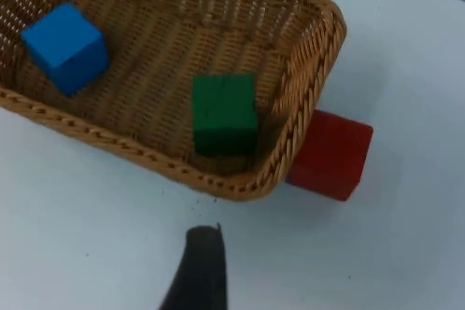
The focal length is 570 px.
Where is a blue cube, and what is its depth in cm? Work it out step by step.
Location: (66, 47)
Edges: (45, 16), (90, 80)
Span in the image = √((90 - 45)² + (80 - 16)²) = 78 px
True span ≈ 6.7 cm
Depth = focal length · true span / span in the image = 570 · 6.7 / 78 = 49.0 cm
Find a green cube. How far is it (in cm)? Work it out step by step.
Location: (224, 109)
Edges: (225, 75), (225, 155)
Span in the image = 155 - 75 = 80 px
True span ≈ 6.6 cm
Depth = focal length · true span / span in the image = 570 · 6.6 / 80 = 47.0 cm
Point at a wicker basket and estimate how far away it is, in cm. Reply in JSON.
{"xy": [178, 14], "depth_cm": 53.3}
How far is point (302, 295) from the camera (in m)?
0.43
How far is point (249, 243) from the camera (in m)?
0.45
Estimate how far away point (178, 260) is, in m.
0.45
